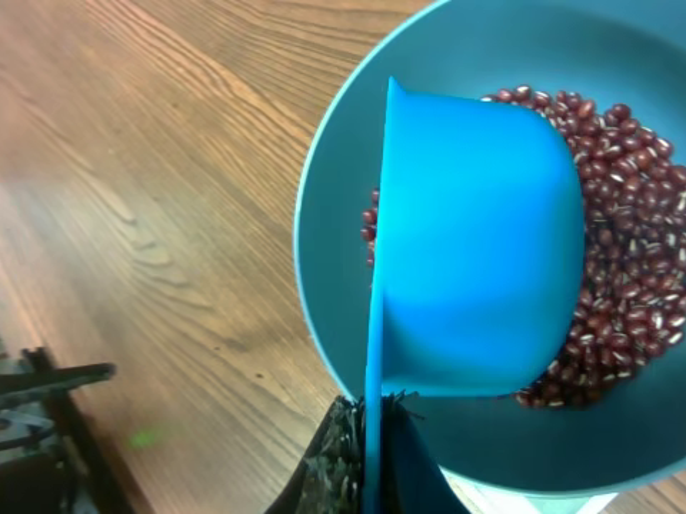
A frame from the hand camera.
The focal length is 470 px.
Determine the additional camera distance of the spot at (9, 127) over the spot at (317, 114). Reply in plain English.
290 mm farther.

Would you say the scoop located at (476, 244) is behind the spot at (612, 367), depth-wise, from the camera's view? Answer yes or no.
No

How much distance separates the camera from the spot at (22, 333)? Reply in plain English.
Depth: 565 mm.

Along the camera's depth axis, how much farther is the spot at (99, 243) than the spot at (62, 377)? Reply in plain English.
The spot at (99, 243) is farther by 288 mm.

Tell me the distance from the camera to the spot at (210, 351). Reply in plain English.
375 mm or so.

